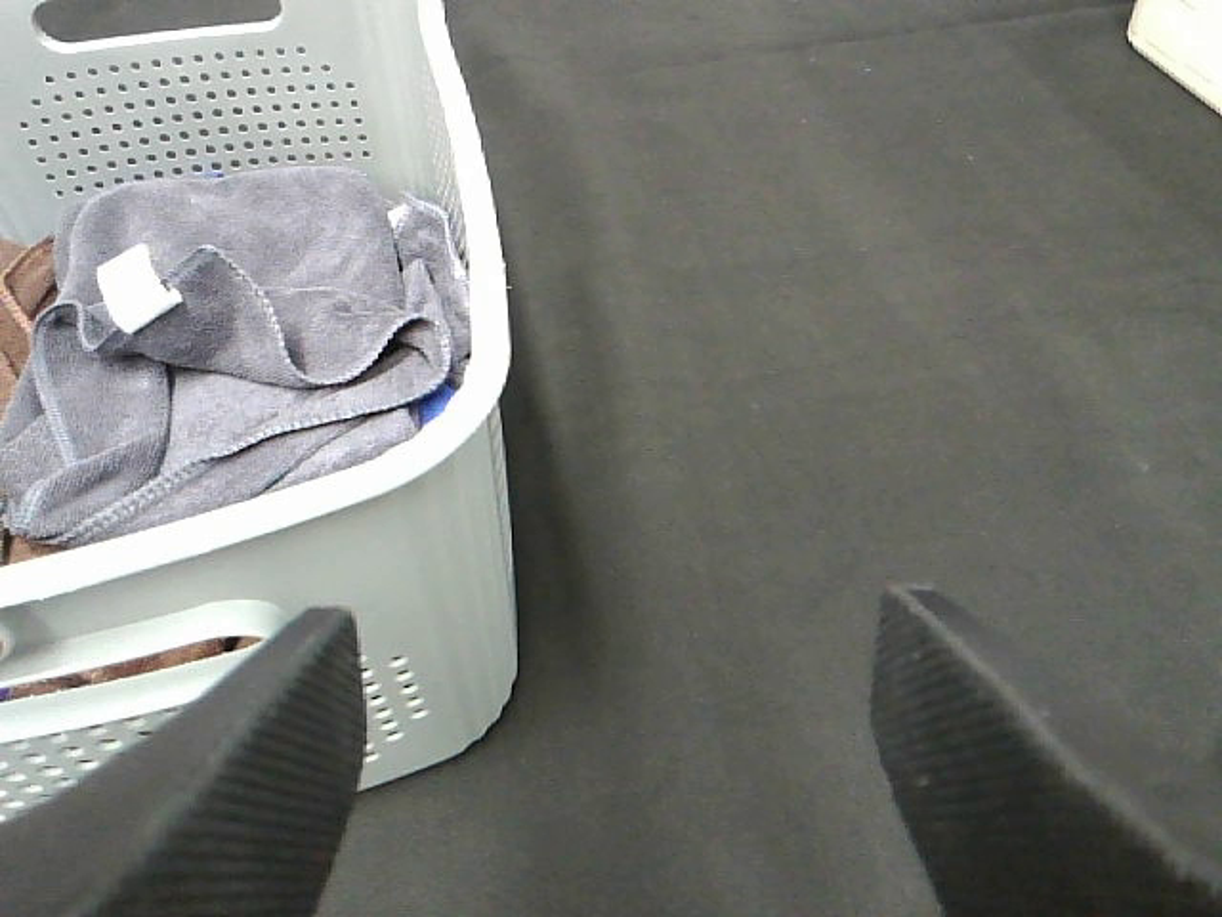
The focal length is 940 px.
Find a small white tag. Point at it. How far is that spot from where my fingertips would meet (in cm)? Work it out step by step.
Where the fingertips would meet: at (606, 665), depth ~ 12.1 cm
Small white tag: at (138, 283), depth ~ 37.0 cm
Ahead = object depth - fingertip depth = 37.0 - 12.1 = 24.9 cm
Right of the fingertips ~ -18.2 cm
Down from the fingertips ~ -8.4 cm
Distance = sqrt(ahead**2 + right**2 + down**2) = sqrt(24.9**2 + (-18.2)**2 + (-8.4)**2) = 32.0 cm
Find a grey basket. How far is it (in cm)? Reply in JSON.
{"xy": [459, 516], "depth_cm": 25.2}
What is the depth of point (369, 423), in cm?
38.6
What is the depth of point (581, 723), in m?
0.371
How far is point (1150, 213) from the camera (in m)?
0.585
